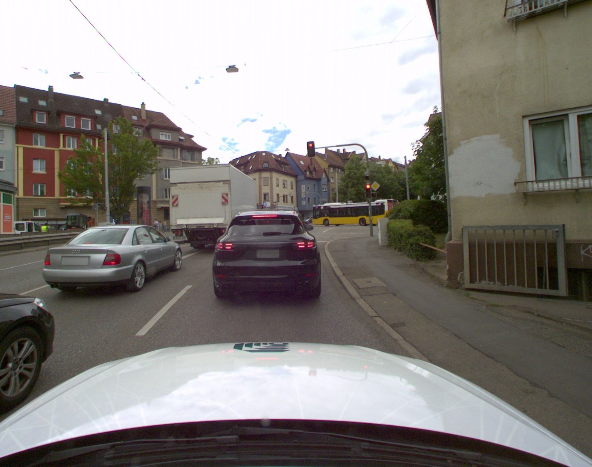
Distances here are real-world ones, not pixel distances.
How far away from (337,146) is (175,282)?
1653cm

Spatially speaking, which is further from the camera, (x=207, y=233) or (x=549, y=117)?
(x=207, y=233)

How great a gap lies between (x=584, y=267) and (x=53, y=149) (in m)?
52.5

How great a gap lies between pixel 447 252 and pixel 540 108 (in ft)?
9.19

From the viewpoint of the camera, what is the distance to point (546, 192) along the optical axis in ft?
20.0

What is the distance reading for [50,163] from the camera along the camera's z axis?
41.0 meters

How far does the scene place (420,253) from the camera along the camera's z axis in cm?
901

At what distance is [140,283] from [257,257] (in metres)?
2.89

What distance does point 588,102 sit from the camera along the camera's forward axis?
5.80 metres

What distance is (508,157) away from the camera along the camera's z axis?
629cm

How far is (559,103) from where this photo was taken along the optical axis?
19.5ft

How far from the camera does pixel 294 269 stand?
568 cm

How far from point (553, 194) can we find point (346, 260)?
5.20 metres

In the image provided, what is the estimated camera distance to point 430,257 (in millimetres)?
9189

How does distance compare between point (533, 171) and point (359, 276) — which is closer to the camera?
point (533, 171)

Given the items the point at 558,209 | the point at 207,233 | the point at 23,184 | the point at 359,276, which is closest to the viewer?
the point at 558,209

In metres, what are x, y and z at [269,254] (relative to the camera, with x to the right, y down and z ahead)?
(-0.48, 0.35, 5.70)

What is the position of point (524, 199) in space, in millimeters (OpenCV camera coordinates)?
(3810, -597, 6220)

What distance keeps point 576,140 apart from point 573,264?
6.36 ft

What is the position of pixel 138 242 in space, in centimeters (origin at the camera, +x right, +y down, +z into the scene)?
(-345, 19, 698)

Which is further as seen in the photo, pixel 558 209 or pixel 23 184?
pixel 23 184

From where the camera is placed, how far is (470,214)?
21.7 ft

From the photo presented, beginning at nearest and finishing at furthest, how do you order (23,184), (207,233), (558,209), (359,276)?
(558,209)
(359,276)
(207,233)
(23,184)
